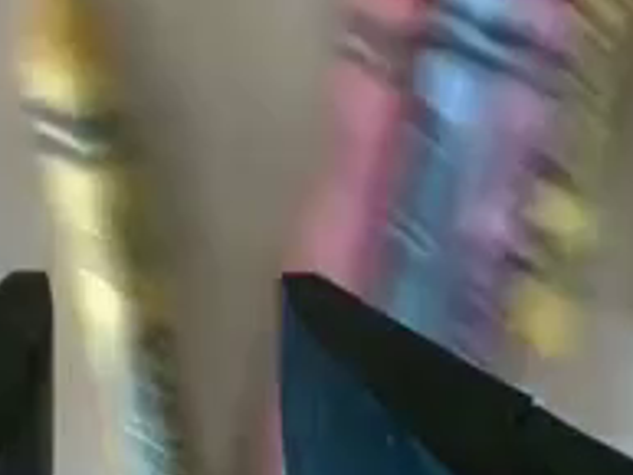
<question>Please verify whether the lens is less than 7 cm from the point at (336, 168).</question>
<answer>no</answer>
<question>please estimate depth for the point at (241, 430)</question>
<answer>14.0 cm</answer>
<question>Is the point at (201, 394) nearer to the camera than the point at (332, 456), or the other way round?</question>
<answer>the point at (332, 456)</answer>
